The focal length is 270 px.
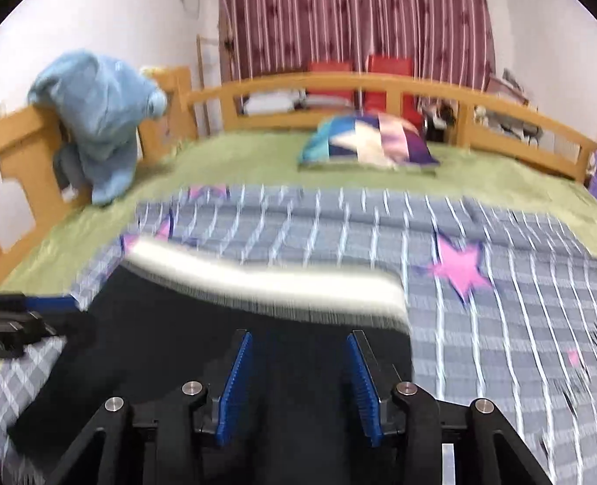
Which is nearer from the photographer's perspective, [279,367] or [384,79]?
[279,367]

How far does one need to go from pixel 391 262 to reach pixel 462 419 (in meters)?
0.29

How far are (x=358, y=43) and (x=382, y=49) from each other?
0.627ft

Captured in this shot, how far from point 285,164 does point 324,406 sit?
0.66 m

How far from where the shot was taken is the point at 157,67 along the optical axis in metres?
1.38

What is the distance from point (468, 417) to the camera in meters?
0.06

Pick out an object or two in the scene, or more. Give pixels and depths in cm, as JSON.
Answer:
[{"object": "waistband", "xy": [268, 281], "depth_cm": 22.3}, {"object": "patterned pillow", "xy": [363, 146], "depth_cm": 64.4}, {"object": "wooden rail", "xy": [381, 81], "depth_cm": 79.5}, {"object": "blue plush", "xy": [98, 116], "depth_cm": 49.0}]

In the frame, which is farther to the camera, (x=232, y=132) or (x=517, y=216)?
(x=232, y=132)

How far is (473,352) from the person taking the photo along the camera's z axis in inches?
8.27

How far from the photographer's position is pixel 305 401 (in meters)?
0.14

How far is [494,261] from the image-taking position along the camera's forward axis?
308mm

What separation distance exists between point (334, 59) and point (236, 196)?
1.99m

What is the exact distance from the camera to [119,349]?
18.4 centimetres

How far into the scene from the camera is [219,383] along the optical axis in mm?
73

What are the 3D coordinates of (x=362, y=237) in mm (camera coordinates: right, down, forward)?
(89, -8, 370)

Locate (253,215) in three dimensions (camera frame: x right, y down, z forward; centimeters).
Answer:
(-7.1, -4.3, 42.5)

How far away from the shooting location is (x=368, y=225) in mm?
376

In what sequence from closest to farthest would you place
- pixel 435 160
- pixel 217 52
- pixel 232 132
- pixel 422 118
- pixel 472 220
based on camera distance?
1. pixel 472 220
2. pixel 435 160
3. pixel 232 132
4. pixel 422 118
5. pixel 217 52
